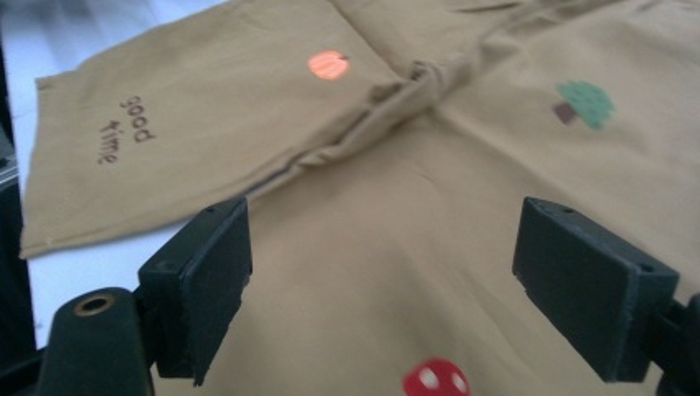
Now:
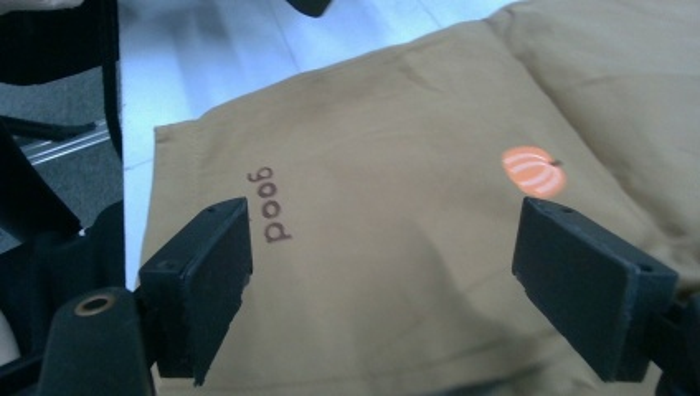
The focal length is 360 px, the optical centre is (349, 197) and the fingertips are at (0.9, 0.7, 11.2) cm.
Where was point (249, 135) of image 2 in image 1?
[119, 76]
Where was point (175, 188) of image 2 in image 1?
[58, 120]
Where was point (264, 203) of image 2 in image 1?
[134, 119]
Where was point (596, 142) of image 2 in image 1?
[372, 41]
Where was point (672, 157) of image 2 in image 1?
[413, 40]
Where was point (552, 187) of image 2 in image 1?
[339, 72]
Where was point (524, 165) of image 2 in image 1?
[322, 63]
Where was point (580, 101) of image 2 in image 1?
[363, 18]
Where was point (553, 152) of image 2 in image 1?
[344, 52]
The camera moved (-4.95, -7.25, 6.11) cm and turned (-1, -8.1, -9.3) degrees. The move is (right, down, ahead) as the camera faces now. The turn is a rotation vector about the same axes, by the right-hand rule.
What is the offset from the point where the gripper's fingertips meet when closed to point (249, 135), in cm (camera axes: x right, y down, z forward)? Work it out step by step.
Match in image 1: (119, 76)
Lens distortion: small
Without the rotation = (119, 76) rotated by (1, 8.1, 9.3) degrees = (205, 48)
Parallax in y = 48 - 135 = -87 px
Pixels from centre = 48 - 197 = -149 px
Depth = (focal length * move down - pixels from centre * move ahead) / parallax = (360 * (-7.25) - (-149) * 6.11) / (-87) = (-2610 - (-910.39)) / (-87) = -1699.61 / (-87) = 19.5 cm
Right of the camera = (x - centre x) * depth / focal length = (249 - 349) * 19.5 / 360 = -5.4 cm
Down from the camera = (y - centre y) * depth / focal length = (135 - 197) * 19.5 / 360 = -3.4 cm
From the fingertips = (right, down, depth) - fingertips = (-5.4, -3.4, 19.5) - (0.9, 0.7, 11.2) = (-6.3, -4.1, 8.3) cm
Between the fingers? no
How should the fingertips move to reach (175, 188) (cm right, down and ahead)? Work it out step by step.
Match in image 1: (58, 120)
Lens distortion: small
Without the rotation = (58, 120) rotated by (1, 8.1, 9.3) degrees = (147, 83)
Parallax in y = 83 - 188 = -105 px
Pixels from centre = 83 - 197 = -114 px
Depth = (focal length * move down - pixels from centre * move ahead) / parallax = (360 * (-7.25) - (-114) * 6.11) / (-105) = (-2610 - (-696.54)) / (-105) = -1913.46 / (-105) = 18.2 cm
Right of the camera = (x - centre x) * depth / focal length = (175 - 349) * 18.2 / 360 = -8.8 cm
Down from the camera = (y - centre y) * depth / focal length = (188 - 197) * 18.2 / 360 = -0.5 cm
From the fingertips = (right, down, depth) - fingertips = (-8.8, -0.5, 18.2) - (0.9, 0.7, 11.2) = (-9.7, -1.2, 7.0) cm
Between the fingers? no
